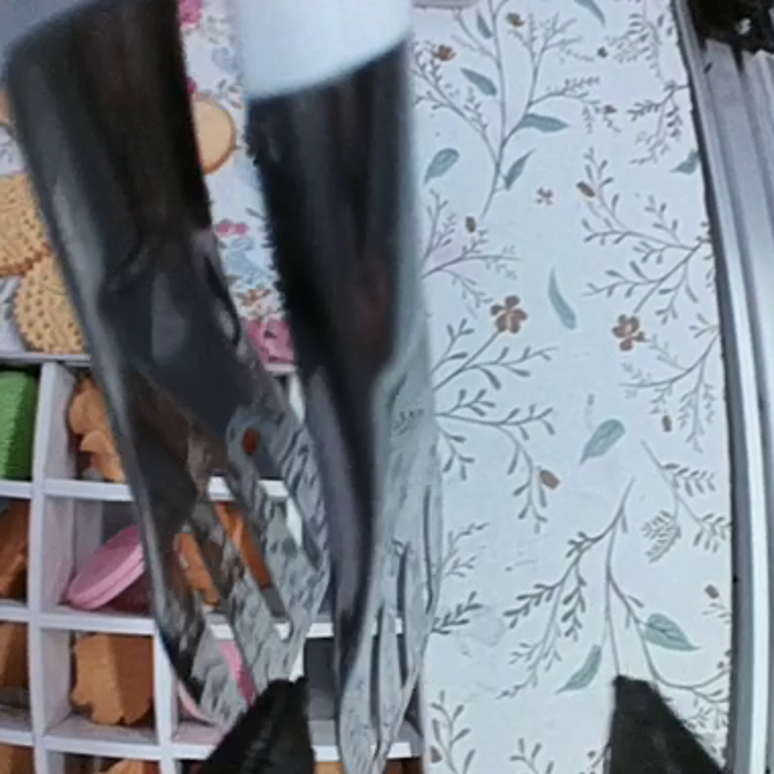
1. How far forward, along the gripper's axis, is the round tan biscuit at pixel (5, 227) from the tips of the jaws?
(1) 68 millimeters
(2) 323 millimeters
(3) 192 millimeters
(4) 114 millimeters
(3)
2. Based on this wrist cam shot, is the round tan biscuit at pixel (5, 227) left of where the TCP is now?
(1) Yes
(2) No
(1)
